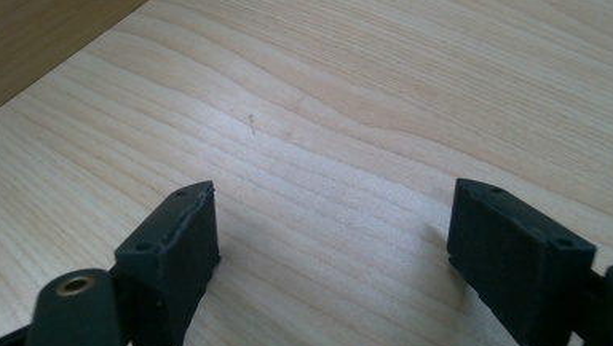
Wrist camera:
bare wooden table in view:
yes
